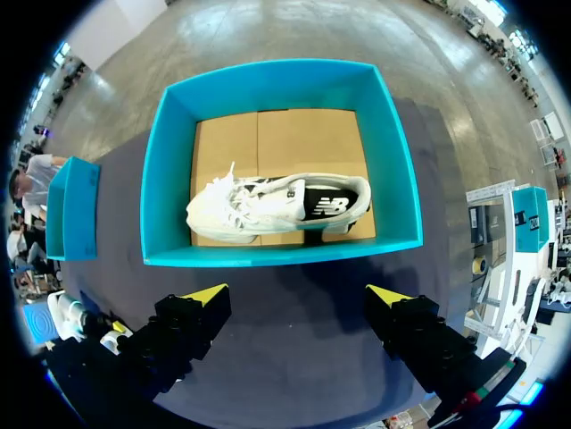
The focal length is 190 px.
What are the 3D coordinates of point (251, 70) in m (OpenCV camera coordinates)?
(-0.075, -0.238, 0.223)

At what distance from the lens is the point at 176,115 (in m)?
0.26

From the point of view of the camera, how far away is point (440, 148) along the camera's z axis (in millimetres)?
357

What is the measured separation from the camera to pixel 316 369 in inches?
12.24

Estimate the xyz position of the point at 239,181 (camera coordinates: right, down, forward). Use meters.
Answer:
(-0.079, -0.051, 0.243)

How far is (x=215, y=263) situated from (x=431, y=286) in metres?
0.43

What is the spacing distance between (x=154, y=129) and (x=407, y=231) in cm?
40.2

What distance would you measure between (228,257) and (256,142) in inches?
9.23

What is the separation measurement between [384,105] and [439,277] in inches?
15.01

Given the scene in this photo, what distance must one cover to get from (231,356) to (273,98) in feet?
1.76

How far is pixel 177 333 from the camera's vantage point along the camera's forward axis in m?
0.05

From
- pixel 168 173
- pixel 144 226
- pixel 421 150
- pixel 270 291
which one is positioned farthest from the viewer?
pixel 421 150

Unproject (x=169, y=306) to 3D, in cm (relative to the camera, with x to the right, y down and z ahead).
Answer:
(-6.0, 4.0, 6.6)

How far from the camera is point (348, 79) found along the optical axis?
0.830 feet

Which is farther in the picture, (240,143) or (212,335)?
(240,143)

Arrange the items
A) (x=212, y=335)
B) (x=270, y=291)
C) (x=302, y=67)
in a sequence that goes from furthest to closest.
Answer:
1. (x=270, y=291)
2. (x=302, y=67)
3. (x=212, y=335)

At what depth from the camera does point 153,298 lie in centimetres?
31.3

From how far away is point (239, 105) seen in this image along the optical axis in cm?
31.5

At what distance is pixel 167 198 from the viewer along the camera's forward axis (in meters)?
0.26

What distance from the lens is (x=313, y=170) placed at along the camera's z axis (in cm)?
33.7

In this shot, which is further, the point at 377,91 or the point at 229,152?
the point at 229,152

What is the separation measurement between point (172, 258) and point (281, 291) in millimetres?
199

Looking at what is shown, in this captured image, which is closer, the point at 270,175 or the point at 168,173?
the point at 168,173
